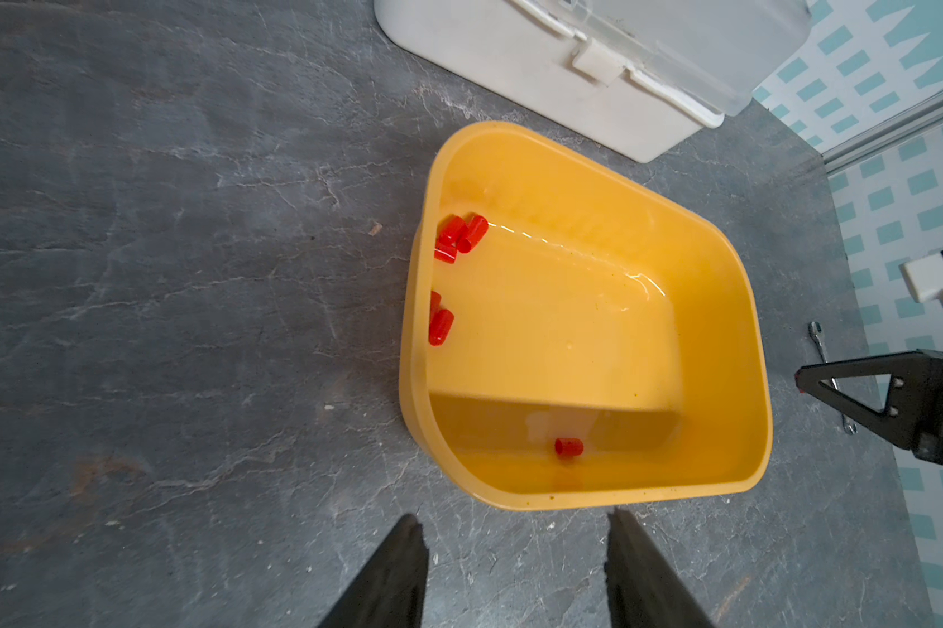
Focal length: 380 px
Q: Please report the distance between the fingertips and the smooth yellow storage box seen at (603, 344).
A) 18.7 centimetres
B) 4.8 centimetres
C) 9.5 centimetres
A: A)
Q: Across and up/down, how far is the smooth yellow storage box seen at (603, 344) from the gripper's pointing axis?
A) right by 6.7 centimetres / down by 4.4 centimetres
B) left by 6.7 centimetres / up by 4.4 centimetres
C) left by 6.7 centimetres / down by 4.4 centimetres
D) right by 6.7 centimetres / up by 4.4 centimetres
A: A)
